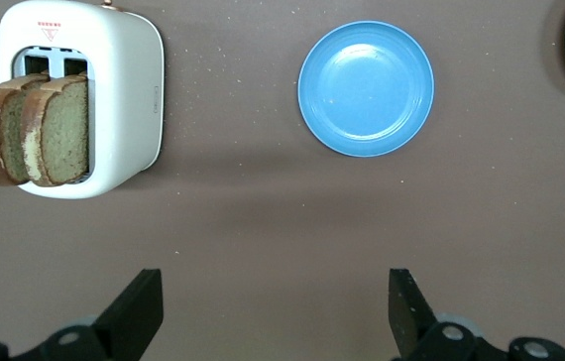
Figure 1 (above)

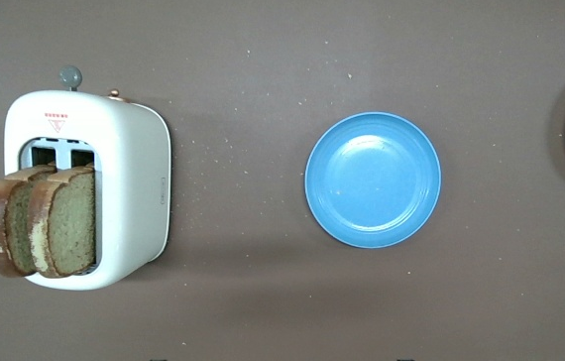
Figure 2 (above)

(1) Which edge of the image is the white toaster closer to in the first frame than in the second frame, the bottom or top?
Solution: Top
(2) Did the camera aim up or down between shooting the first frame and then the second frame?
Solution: Up
